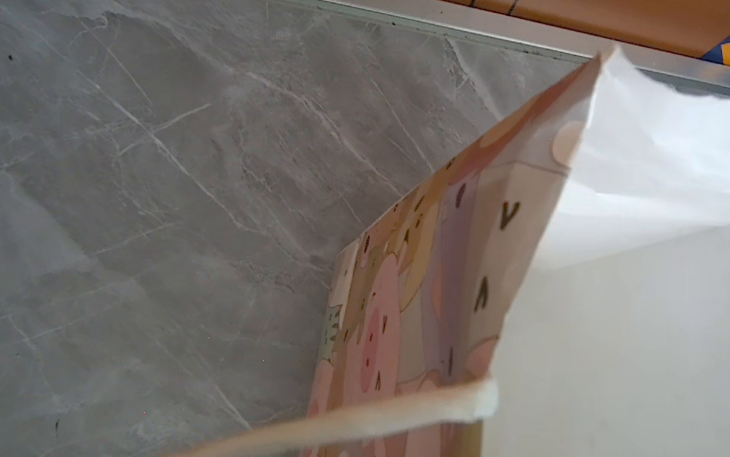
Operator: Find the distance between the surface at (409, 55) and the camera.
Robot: 39.5 cm
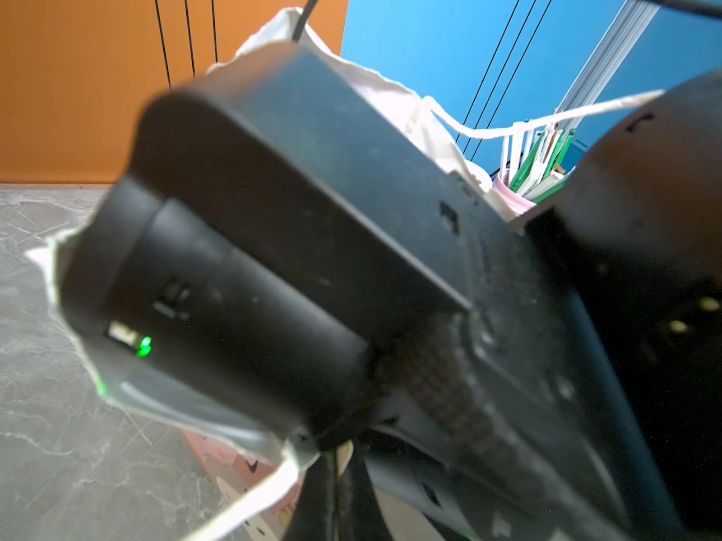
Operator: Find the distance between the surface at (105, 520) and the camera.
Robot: 23.8 cm
